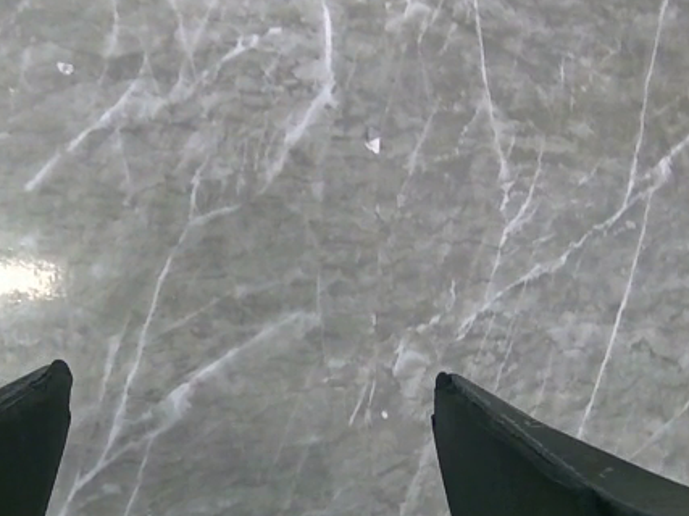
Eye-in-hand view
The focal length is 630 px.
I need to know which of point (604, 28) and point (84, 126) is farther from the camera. point (604, 28)
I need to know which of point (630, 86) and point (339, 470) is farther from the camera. point (630, 86)
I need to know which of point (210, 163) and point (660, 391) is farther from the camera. point (660, 391)
